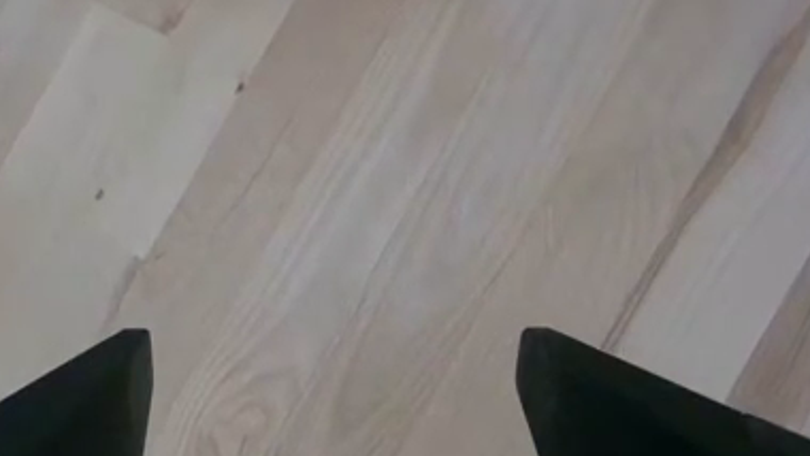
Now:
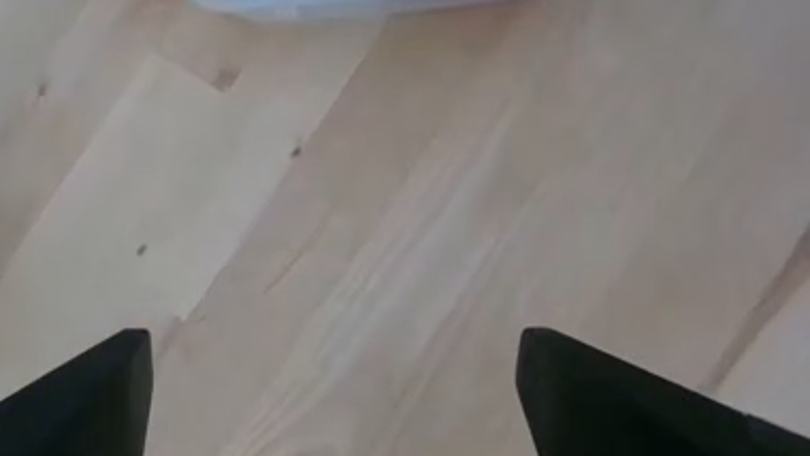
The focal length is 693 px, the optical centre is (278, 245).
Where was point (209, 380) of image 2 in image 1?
[171, 314]
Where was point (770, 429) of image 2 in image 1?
on the gripper
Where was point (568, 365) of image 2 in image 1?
on the gripper
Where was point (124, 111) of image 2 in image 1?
[72, 64]
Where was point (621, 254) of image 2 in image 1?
[557, 154]
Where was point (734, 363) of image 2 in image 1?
[672, 248]
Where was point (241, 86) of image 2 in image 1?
[183, 28]
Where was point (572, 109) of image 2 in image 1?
[501, 20]
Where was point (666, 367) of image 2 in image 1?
[607, 259]
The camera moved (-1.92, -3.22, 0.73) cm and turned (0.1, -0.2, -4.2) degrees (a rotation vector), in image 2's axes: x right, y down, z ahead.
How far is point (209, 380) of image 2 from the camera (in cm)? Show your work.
Match in image 1: (171, 314)
Lens distortion: small
With the camera's turn undone = (171, 314) rotated by (-0.1, 0.2, 4.2) degrees = (169, 307)
Parallax in y = 307 - 380 = -73 px
Pixels from centre = 307 - 245 = 62 px
Depth = (focal length * move down - pixels from centre * move ahead) / parallax = (693 * (-3.22) - 62 * 0.73) / (-73) = (-2231.46 - 45.26) / (-73) = -2276.72 / (-73) = 31.2 cm
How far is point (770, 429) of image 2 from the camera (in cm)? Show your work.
Match in image 1: it moves with the camera, so can't triangulate
Depth: about 7.1 cm
